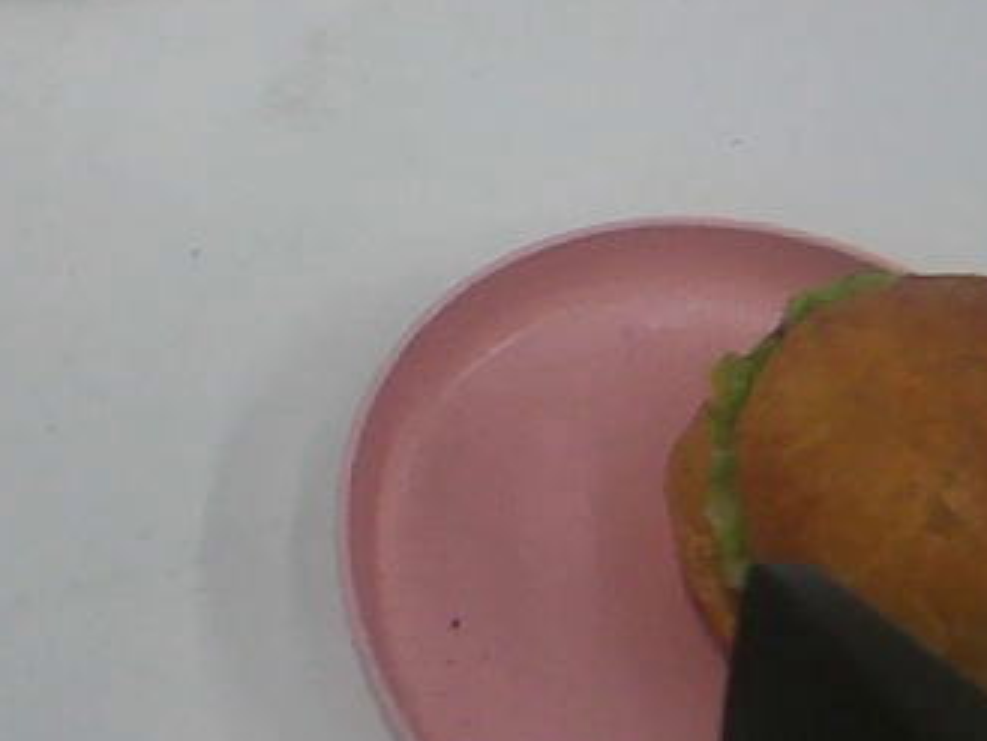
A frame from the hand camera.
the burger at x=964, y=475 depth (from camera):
301 millimeters.
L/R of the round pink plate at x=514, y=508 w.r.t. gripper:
Right.
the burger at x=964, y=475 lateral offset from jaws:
Right by 135 millimeters.
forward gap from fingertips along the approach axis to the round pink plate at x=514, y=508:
240 millimeters.
